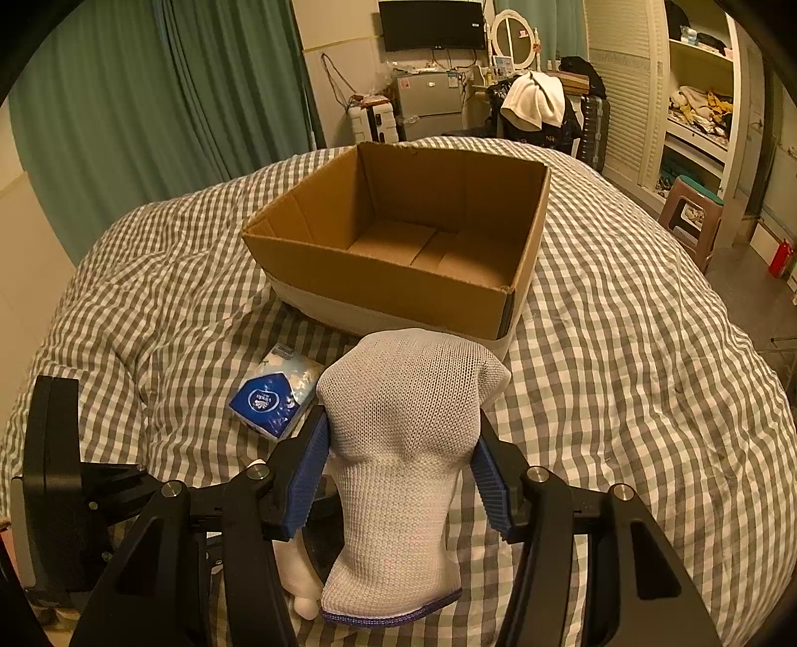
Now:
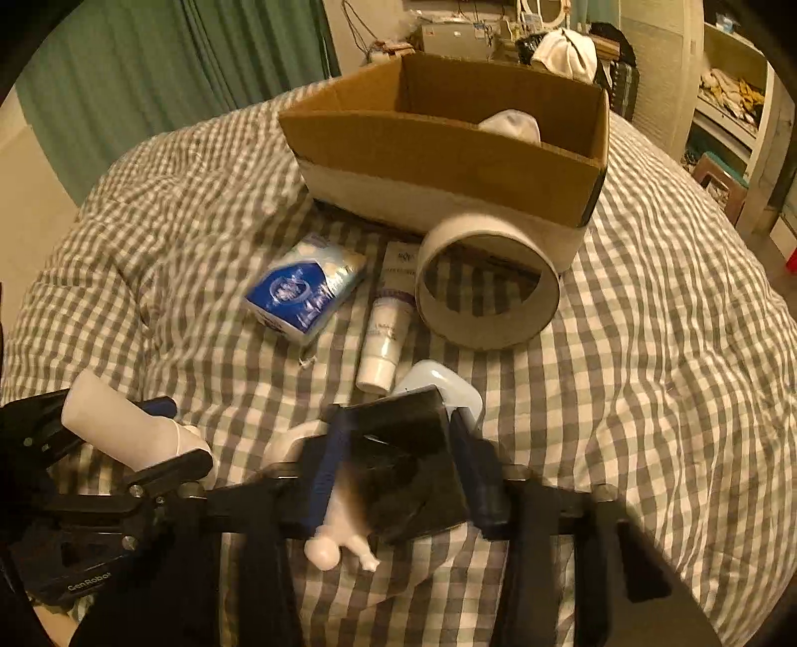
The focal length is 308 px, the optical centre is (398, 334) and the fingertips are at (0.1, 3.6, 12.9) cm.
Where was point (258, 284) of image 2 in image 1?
[238, 389]
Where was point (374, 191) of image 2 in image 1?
[326, 307]
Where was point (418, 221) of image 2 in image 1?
[366, 332]
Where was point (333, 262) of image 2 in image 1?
[297, 374]
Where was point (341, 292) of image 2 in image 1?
[305, 400]
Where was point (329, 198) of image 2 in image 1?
[293, 304]
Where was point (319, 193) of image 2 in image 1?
[284, 298]
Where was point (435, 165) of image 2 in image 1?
[372, 292]
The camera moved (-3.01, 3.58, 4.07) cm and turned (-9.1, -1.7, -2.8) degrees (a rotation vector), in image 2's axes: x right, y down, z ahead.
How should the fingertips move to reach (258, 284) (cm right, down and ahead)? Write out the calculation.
Match in image 1: (238, 389)
Lens distortion: too large to triangulate
Depth by eye: about 18.5 cm
Right of the camera: about -9.2 cm
Down from the camera: about -3.3 cm
From the fingertips = (right, down, depth) - fingertips = (-9.2, -3.3, 18.5) - (0.1, 3.6, 12.9) = (-9.3, -6.9, 5.6) cm
If I closed now, would that point be between the fingertips? no
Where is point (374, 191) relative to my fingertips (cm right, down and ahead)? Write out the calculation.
Match in image 1: (326, 307)
Lens distortion: too large to triangulate
Depth by eye: about 19.2 cm
Right of the camera: about -1.6 cm
Down from the camera: about -9.7 cm
From the fingertips = (right, down, depth) - fingertips = (-1.6, -9.7, 19.2) - (0.1, 3.6, 12.9) = (-1.7, -13.3, 6.3) cm
If I closed now, would that point be between the fingertips? no
